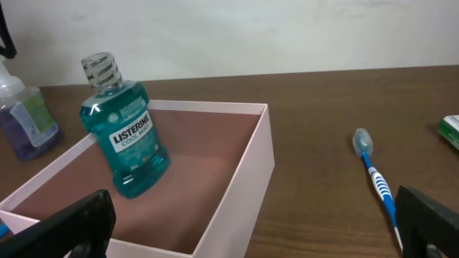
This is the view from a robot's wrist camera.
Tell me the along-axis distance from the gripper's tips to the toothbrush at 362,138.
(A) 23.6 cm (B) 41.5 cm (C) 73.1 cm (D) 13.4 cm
A
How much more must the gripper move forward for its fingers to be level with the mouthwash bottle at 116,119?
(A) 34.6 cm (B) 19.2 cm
B
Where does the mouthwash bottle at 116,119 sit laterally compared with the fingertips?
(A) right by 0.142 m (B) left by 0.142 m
B
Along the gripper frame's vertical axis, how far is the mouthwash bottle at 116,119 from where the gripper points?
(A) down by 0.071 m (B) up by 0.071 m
A
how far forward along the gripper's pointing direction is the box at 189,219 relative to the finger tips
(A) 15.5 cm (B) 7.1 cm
A
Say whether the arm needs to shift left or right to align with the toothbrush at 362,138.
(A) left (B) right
B
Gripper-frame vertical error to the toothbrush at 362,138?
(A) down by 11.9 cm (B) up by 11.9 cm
A
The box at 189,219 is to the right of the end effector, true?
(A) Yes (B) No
B
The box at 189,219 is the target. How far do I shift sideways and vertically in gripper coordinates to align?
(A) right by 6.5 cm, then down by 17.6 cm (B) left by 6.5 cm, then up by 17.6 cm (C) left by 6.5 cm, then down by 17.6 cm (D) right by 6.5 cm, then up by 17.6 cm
C
